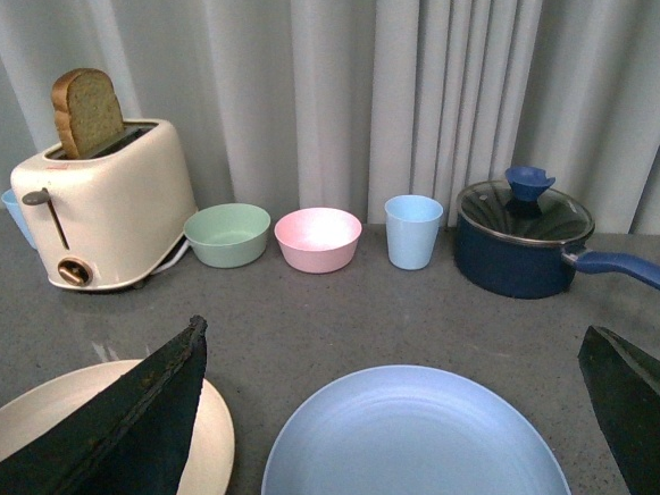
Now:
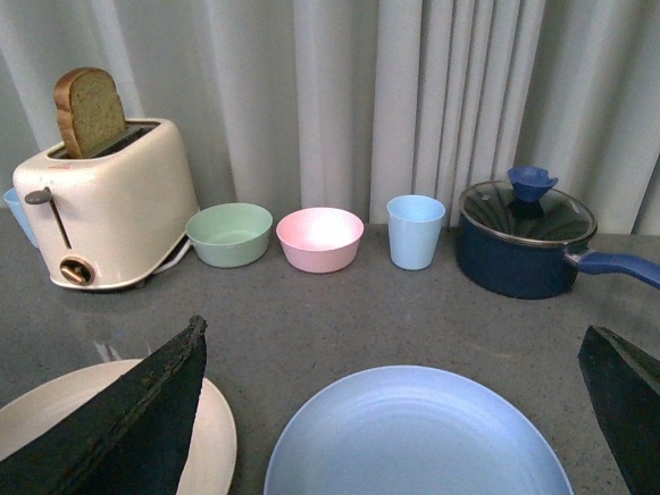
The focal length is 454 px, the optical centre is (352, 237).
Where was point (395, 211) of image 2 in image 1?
[393, 211]
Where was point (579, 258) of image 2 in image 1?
[577, 257]
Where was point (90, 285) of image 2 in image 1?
[88, 286]
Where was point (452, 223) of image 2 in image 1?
[450, 222]
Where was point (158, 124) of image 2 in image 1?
[156, 124]
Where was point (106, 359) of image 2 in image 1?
[104, 359]
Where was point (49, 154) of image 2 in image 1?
[47, 155]
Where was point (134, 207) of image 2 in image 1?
[132, 207]
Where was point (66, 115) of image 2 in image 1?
[64, 115]
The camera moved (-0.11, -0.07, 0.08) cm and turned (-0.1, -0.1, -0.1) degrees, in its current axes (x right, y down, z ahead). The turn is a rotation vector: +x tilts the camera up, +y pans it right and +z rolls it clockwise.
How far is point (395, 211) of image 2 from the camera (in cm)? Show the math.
Match in image 1: (393, 211)
Lens distortion: small
Without the rotation = (393, 211) rotated by (0.1, 0.1, 0.1) degrees = (394, 210)
Shift in x = 394 - 395 = -1 px, too small to triangulate
Estimated depth ≈ 62.8 cm
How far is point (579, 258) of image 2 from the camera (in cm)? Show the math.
Match in image 1: (577, 257)
Lens distortion: small
Without the rotation = (577, 257) rotated by (0.1, 0.1, 0.1) degrees = (578, 257)
Shift in x = 578 - 579 = -1 px, too small to triangulate
Estimated depth ≈ 52.3 cm
